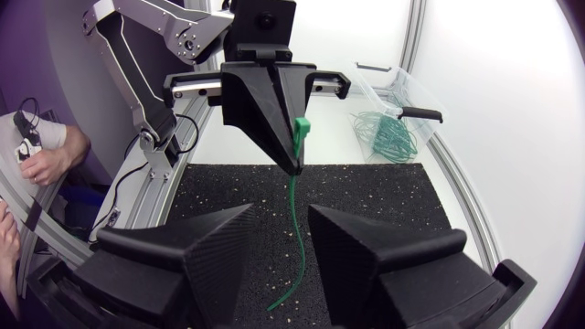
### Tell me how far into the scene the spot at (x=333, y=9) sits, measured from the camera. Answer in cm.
53.6

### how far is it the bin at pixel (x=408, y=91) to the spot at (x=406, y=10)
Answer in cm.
33.3

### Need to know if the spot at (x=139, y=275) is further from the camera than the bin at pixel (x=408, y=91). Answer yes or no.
no

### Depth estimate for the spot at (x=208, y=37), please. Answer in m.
0.216

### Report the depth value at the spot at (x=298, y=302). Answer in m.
0.252

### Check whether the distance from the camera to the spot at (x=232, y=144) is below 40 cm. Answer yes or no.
no

